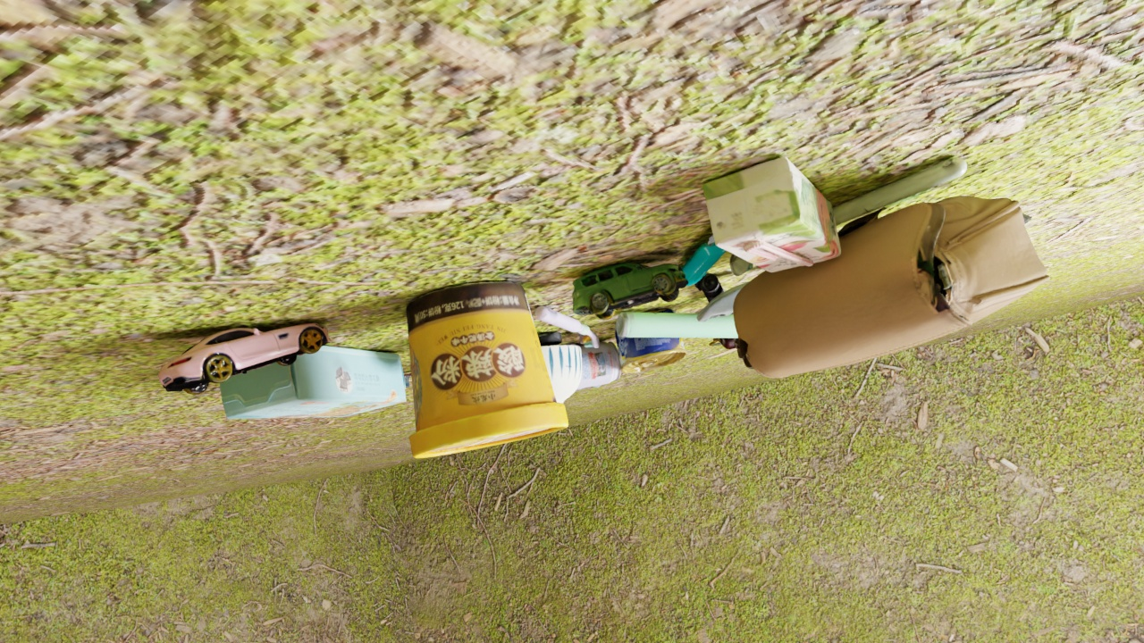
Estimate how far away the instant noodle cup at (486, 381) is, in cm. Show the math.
Edge pixels: (484, 282), (484, 447)
Real size across the line of sight ~ 12.6 cm
Size in pixels = 447 - 282 = 165 px
Focal length ~ 820 px
Depth = focal length * real size / size in pixels = 820 * 12.6 / 165 = 62.6 cm
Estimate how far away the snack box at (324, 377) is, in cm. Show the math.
Edge pixels: (219, 385), (406, 382)
Real size across the line of sight ~ 16.8 cm
Size in pixels = sqrt((406 - 219)**2 + (385 - 382)**2) = 187 px
Depth = focal length * real size / size in pixels = 820 * 16.8 / 187 = 73.7 cm
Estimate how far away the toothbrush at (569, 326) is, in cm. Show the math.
Edge pixels: (534, 309), (599, 341)
Real size across the line of sight ~ 7.2 cm
Size in pixels = sqrt((599 - 534)**2 + (341 - 309)**2) = 72 px
Depth = focal length * real size / size in pixels = 820 * 7.2 / 72 = 82.0 cm
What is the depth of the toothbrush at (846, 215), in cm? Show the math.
Edge pixels: (730, 265), (965, 161)
Real size across the line of sight ~ 18.4 cm
Size in pixels = sqrt((965 - 730)**2 + (265 - 161)**2) = 257 px
Depth = focal length * real size / size in pixels = 820 * 18.4 / 257 = 58.7 cm
